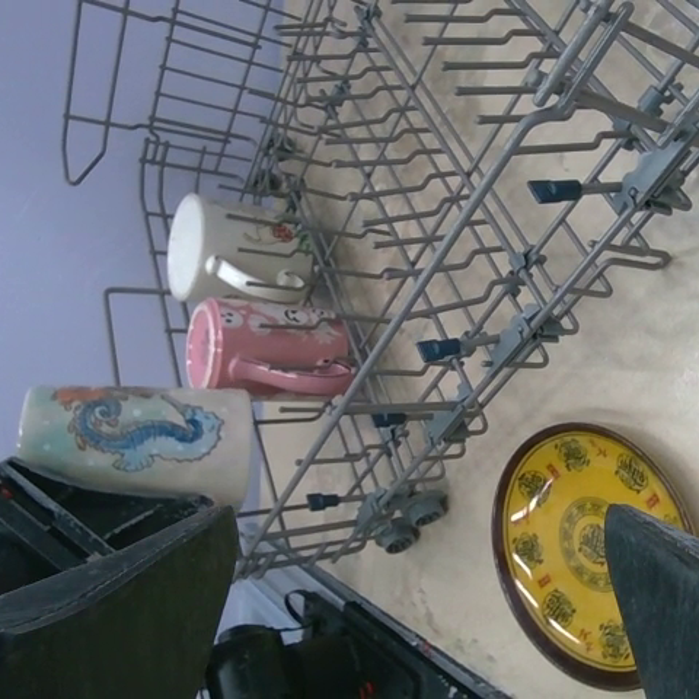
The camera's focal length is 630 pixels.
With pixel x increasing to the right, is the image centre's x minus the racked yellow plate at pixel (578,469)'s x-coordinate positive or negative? negative
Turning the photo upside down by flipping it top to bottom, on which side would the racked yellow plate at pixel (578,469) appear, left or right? right
